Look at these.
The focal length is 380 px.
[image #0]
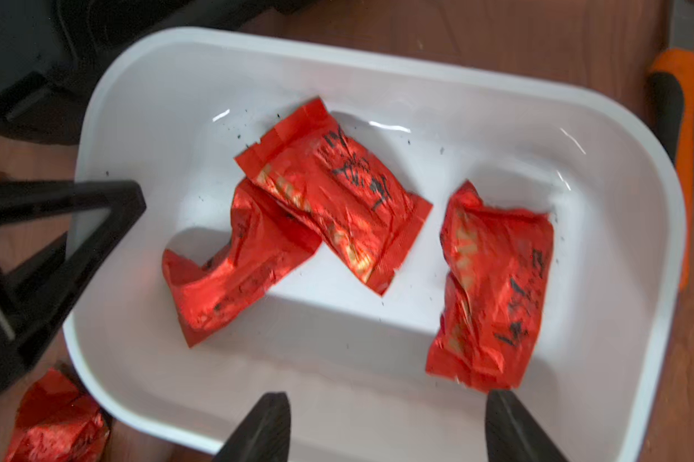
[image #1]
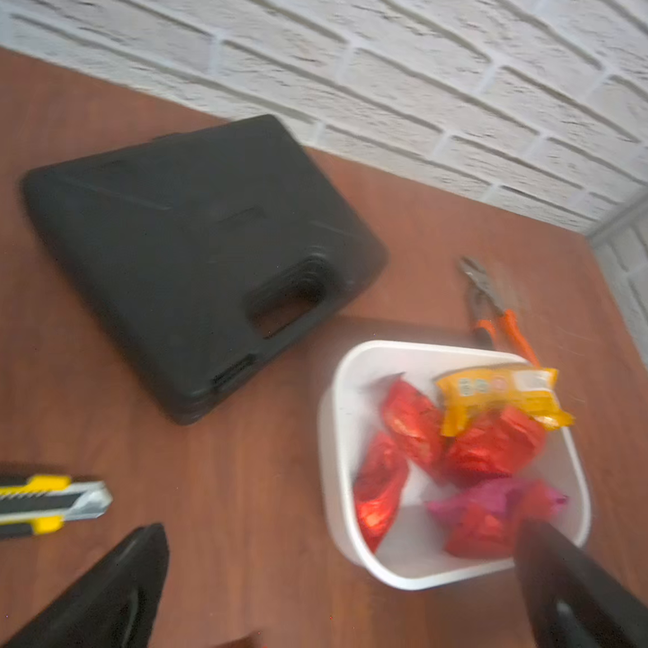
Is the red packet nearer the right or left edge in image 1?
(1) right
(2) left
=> 1
